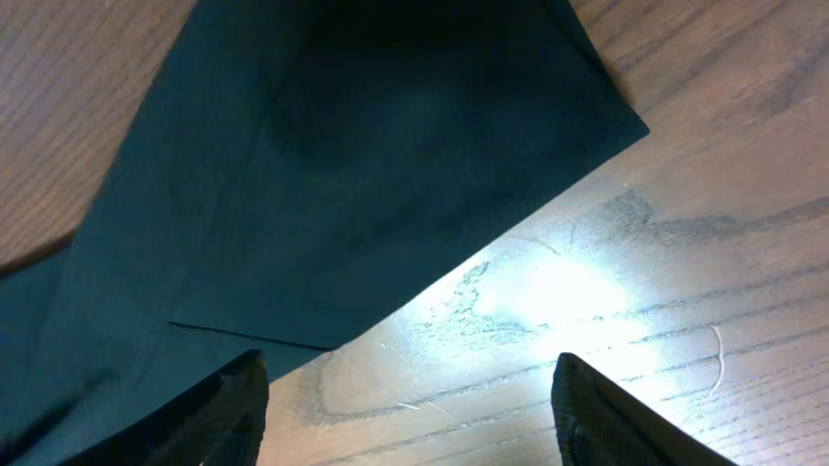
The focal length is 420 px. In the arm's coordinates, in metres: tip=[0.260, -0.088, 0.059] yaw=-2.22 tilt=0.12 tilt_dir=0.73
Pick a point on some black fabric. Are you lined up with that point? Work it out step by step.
Black fabric: pixel (358, 131)
Going straight down, the gripper lands at: (434, 247)
Error right in the picture ≈ -0.028 m
Error up in the picture ≈ 0.044 m
Picture right, in the arm's axes = (cos(yaw), sin(yaw)) = (cos(-2.22), sin(-2.22)) = (-0.605, -0.797)
Picture up, in the arm's axes = (-sin(yaw), cos(yaw)) = (0.797, -0.605)
Move = error right · picture right + error up · picture up = -0.028 · (-0.605, -0.797) + 0.044 · (0.797, -0.605) = (0.052, -0.004) m
Goal = tip + move = (0.260, -0.088) + (0.052, -0.004) = (0.312, -0.092) m
Length of the move = √(0.052² + (-0.004)²) = 0.052 m
Lined up (within 0.02 m)? 0.052 ≥ 0.02, so no
